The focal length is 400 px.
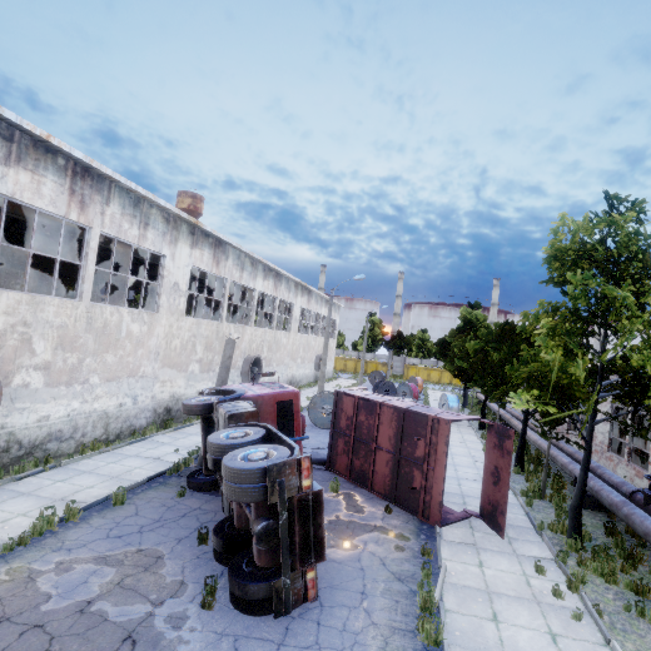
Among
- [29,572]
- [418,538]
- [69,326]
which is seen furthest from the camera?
[69,326]

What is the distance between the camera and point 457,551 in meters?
10.0

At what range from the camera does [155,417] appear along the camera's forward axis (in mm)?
19096

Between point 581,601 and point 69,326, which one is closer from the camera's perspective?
point 581,601

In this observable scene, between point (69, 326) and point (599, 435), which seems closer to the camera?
point (69, 326)

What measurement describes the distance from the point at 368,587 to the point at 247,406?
16.8 feet

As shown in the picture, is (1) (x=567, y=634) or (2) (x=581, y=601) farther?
(2) (x=581, y=601)

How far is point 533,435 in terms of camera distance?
67.5ft

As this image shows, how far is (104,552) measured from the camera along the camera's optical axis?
8.83 m

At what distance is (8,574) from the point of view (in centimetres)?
791

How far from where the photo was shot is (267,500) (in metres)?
7.13

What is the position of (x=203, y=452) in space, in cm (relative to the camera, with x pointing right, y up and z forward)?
(-379, -403, 1292)

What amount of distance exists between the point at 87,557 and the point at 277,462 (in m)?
4.93

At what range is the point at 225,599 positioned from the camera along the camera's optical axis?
24.9 feet

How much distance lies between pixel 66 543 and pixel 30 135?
435 inches

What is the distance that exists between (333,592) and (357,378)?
51.0 m

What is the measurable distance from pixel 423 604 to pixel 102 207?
15.6 metres

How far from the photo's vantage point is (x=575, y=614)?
7.60m

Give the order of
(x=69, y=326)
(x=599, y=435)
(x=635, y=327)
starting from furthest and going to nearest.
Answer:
1. (x=599, y=435)
2. (x=69, y=326)
3. (x=635, y=327)

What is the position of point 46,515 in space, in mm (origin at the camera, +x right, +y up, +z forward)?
(-6313, -4350, 9616)

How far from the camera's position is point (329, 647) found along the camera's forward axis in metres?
6.53

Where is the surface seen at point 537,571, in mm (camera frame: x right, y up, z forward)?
(5141, -5945, 9238)

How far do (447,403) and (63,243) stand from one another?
101 ft
